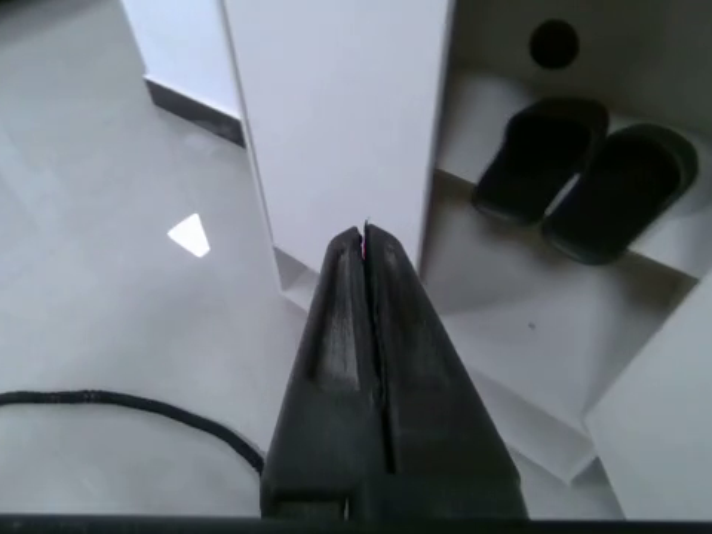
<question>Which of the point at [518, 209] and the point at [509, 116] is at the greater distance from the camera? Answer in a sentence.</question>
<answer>The point at [509, 116] sits farther back.</answer>
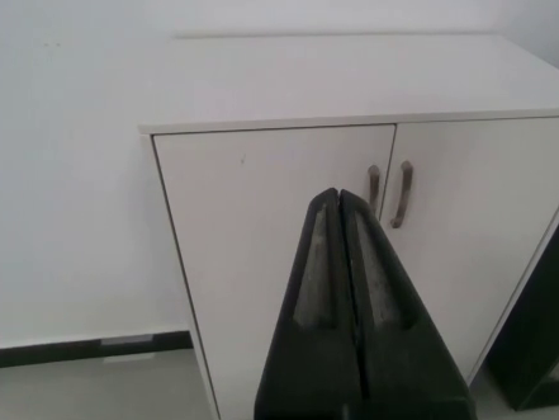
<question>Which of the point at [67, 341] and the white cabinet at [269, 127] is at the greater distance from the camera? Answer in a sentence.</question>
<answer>The point at [67, 341] sits farther back.</answer>
